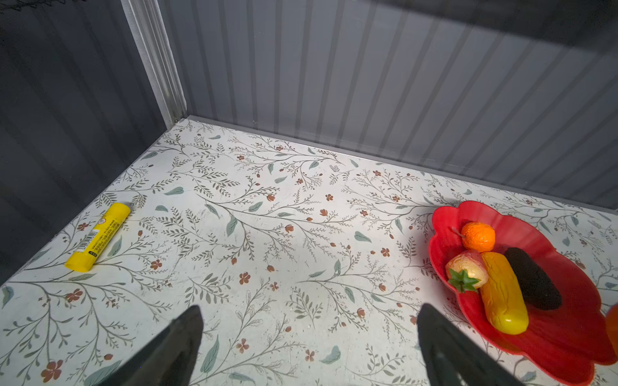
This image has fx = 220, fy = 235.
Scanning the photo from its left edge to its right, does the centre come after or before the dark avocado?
before
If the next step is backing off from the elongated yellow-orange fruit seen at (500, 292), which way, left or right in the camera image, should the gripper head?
left
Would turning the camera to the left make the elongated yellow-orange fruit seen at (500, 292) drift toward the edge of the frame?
yes
